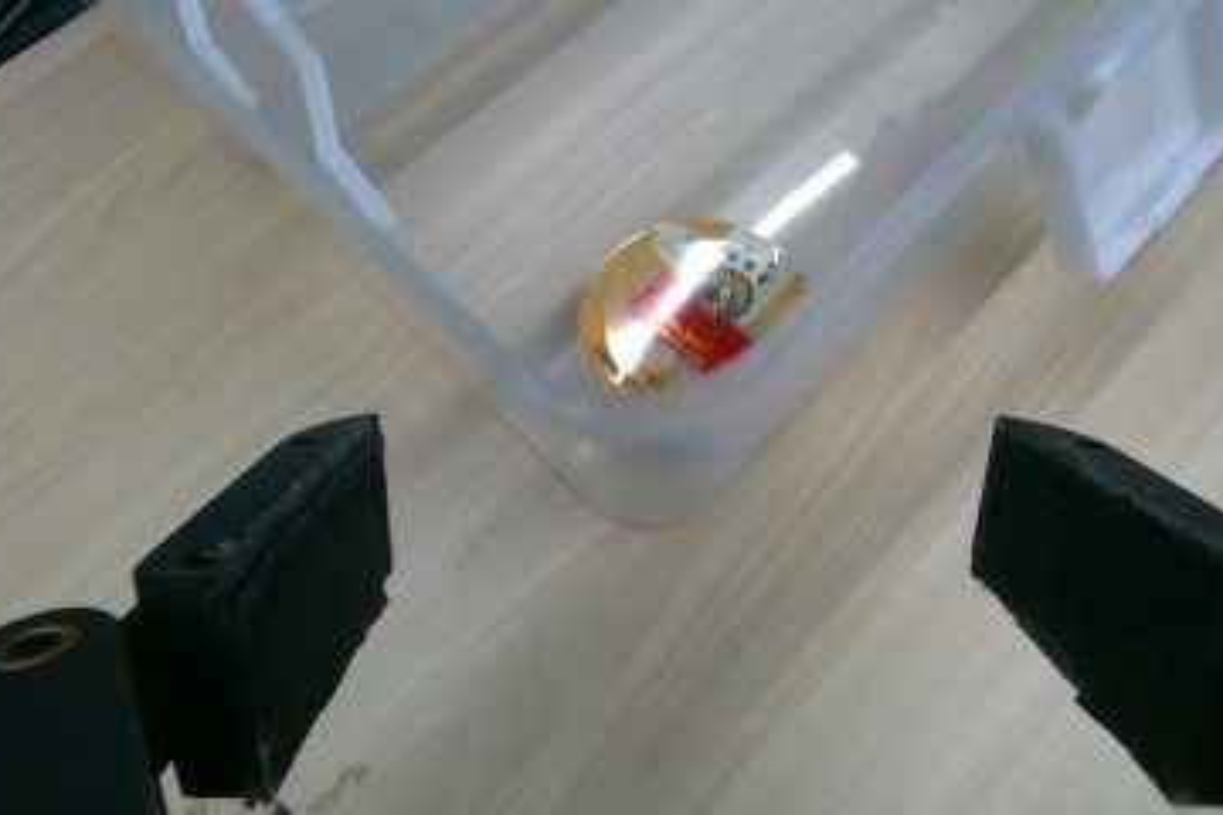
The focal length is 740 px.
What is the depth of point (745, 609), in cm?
21.0
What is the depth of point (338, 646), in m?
0.08
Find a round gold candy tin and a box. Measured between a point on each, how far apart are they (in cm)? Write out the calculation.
Round gold candy tin: at (694, 286), depth ~ 21.9 cm
Box: at (501, 130), depth ~ 28.4 cm
Gap across the image ~ 9.8 cm
Depth gap = 28.4 - 21.9 = 6.5 cm
Straight-line distance = sqrt(gap across the image**2 + depth gap**2) = sqrt(9.8**2 + 6.5**2) = 11.8 cm
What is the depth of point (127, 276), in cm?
27.1
